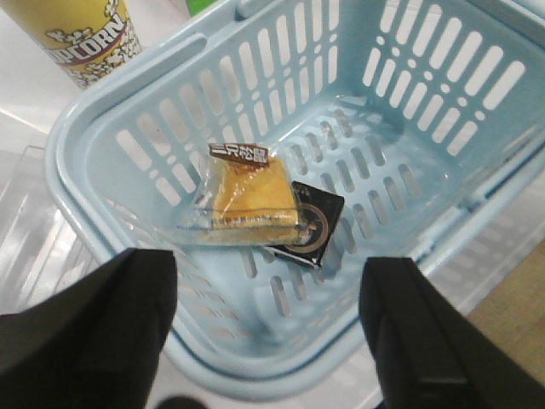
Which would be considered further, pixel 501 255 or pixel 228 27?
pixel 501 255

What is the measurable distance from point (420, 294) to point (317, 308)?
0.989 feet

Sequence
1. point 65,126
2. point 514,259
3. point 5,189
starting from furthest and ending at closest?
point 5,189 > point 514,259 > point 65,126

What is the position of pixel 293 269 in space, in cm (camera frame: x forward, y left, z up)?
(39.8, -1.9, -8.0)

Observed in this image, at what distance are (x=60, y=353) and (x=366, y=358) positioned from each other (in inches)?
13.59

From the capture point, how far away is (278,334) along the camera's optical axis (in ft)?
1.230

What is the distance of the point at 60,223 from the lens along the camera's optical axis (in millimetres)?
441

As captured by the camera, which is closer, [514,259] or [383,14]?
[383,14]

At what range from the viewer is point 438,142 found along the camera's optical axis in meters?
0.416

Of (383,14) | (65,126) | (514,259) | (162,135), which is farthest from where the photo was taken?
(514,259)

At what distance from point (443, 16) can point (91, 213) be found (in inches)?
11.34

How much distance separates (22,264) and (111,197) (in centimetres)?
20.8

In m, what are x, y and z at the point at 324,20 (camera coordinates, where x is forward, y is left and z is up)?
(0.372, -0.046, 0.147)

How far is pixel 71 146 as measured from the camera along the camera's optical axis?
26.2 centimetres

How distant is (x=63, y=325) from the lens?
0.242 ft

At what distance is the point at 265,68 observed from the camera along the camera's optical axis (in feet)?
1.194

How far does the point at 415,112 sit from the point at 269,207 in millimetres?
182

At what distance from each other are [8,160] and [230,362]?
404 mm

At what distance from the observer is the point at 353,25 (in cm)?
39.4

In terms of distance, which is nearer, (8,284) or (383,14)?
(383,14)

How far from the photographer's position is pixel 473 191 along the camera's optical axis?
233 millimetres

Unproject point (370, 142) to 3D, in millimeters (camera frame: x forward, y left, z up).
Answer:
(447, -104, 46)

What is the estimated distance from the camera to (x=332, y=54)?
0.418 meters
